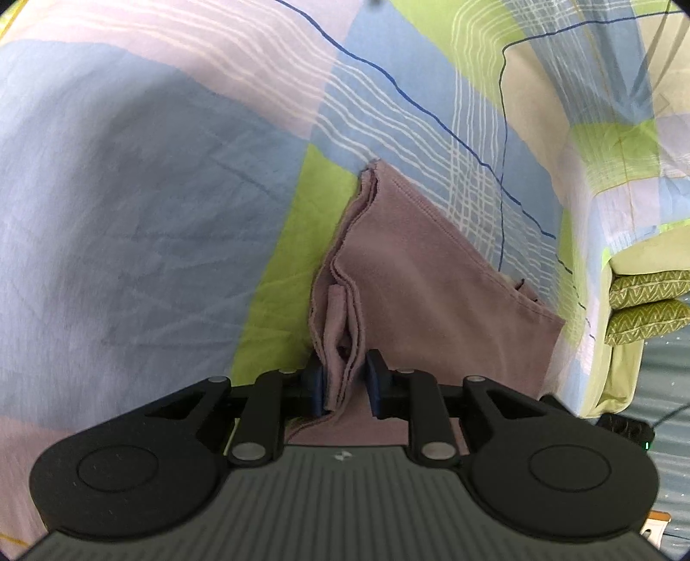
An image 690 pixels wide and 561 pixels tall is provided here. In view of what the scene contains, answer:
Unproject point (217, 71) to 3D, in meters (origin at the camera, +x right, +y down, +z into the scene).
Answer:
(-0.050, -0.082, 0.097)

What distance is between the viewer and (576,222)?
0.341 m

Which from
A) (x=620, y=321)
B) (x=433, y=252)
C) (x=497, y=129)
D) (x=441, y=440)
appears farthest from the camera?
(x=620, y=321)

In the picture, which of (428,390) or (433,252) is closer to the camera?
(428,390)

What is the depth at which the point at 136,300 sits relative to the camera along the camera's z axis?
9.6 centimetres

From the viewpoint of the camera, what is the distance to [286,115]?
0.386 feet

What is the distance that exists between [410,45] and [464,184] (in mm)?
96

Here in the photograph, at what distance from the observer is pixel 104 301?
88 millimetres

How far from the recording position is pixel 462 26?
0.187m

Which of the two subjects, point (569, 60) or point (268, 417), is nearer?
point (268, 417)

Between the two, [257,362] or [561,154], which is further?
[561,154]

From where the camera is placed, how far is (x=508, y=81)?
22.9 cm

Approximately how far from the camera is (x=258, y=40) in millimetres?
103

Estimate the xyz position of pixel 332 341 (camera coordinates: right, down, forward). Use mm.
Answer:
(-6, 23, 126)

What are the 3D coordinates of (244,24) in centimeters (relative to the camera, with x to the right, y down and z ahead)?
(-4.2, -10.7, 9.6)

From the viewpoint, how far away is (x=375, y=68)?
143mm

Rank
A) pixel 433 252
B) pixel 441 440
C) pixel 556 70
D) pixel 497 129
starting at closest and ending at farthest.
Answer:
pixel 441 440, pixel 433 252, pixel 497 129, pixel 556 70

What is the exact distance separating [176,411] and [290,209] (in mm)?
87

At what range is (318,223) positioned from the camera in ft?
0.447

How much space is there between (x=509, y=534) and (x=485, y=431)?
34mm

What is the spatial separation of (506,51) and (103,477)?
386mm

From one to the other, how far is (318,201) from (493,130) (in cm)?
16.6

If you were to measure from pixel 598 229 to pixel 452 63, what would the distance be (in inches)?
17.98
